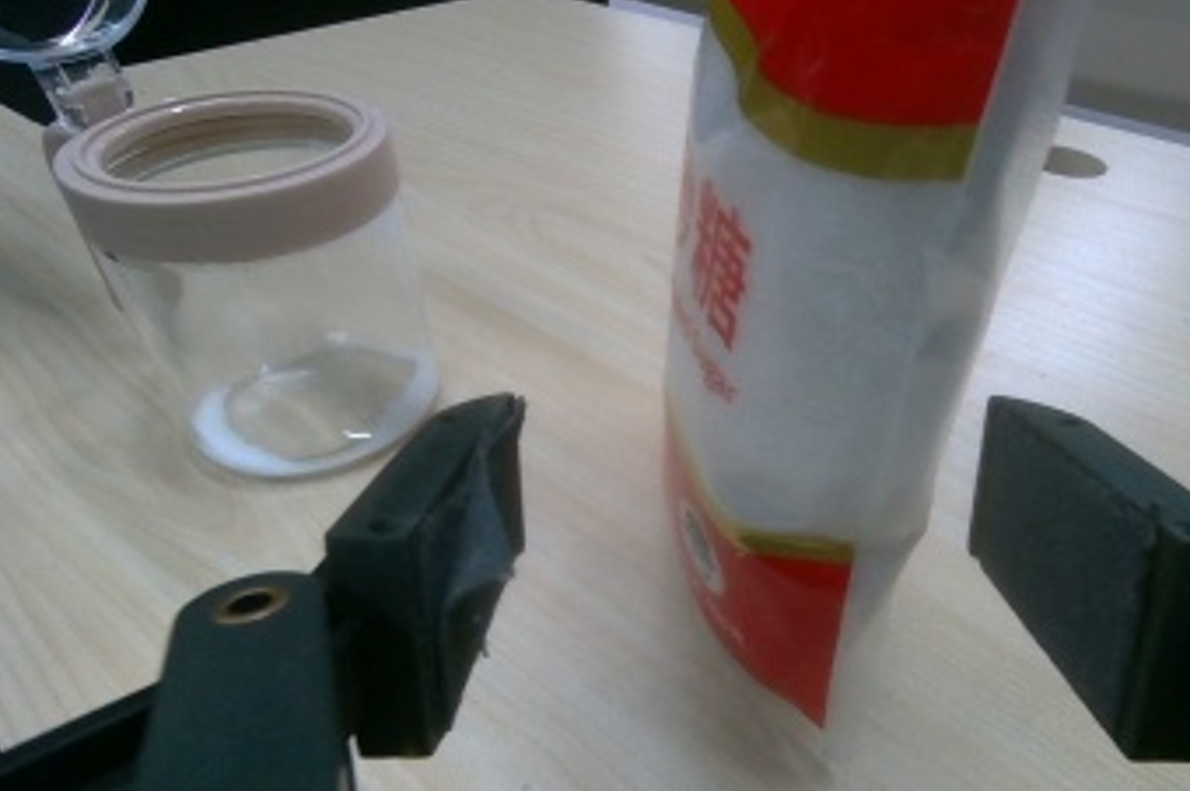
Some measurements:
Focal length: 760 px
1. Is the breadth of the jar smaller than 5 inches?
Yes
2. Identify whichever of the jar and the pouch lies farther from the camera. Tell me briefly.
The jar, it's more distant.
3. The jar: how long? Tell me briefly.
Around 4.6 inches, longest side.
